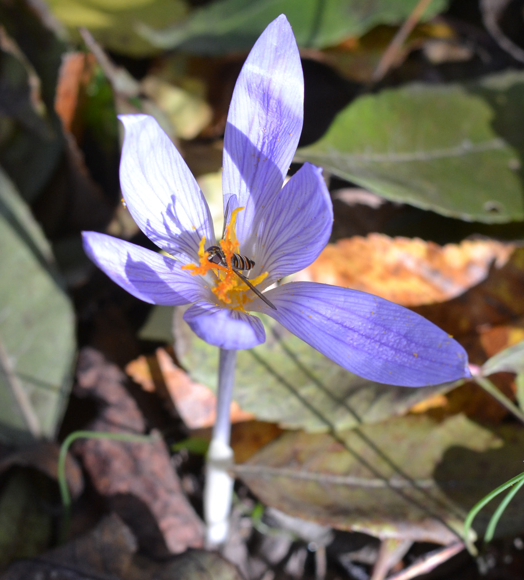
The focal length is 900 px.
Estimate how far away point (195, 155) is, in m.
0.260
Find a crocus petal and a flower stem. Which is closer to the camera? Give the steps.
Crocus petal: at (264, 122), depth ≈ 18.1 cm
Flower stem: at (220, 458), depth ≈ 20.4 cm
Compare the depths: 18.1 < 20.4
Answer: crocus petal
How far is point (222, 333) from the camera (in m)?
0.155
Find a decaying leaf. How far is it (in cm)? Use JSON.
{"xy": [298, 383], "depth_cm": 21.6}
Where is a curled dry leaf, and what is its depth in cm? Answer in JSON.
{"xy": [406, 267], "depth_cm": 23.6}
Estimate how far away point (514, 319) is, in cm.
23.1
